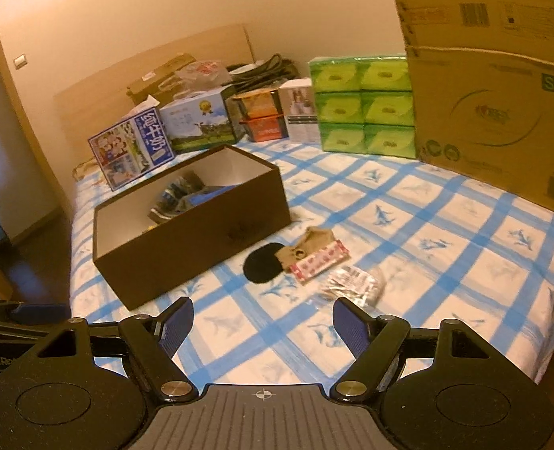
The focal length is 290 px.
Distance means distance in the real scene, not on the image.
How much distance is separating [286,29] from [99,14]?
116.1 cm

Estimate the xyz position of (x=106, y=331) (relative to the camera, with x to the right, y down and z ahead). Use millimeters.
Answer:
(-53, 34, 79)

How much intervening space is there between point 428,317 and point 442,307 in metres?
0.025

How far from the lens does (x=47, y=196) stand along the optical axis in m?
2.315

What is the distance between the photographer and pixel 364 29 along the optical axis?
108.2 centimetres

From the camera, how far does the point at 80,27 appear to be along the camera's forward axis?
1.204 m

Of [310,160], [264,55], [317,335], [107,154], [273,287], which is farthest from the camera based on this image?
[264,55]

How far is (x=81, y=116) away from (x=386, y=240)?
1.761m

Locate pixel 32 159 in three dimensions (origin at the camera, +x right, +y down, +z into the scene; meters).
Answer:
(-2.322, -0.650, 2.093)

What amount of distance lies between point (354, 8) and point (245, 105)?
0.747 meters

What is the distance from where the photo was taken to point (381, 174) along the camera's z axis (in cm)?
62.7

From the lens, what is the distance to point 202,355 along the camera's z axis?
36.1 cm

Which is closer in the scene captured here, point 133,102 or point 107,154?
point 107,154

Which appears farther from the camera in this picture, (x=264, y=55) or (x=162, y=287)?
(x=264, y=55)

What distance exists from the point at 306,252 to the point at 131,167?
83.1 cm

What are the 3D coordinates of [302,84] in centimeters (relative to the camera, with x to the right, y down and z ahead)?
(7.7, -40.0, 78.0)

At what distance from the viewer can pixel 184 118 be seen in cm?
101.9

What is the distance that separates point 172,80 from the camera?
1391 mm

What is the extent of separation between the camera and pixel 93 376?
52 mm

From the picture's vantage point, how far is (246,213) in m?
0.500

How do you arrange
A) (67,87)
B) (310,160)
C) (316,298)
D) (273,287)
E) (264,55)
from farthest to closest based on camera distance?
(264,55) → (67,87) → (310,160) → (273,287) → (316,298)

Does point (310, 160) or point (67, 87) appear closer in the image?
point (310, 160)

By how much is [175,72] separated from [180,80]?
0.077 m
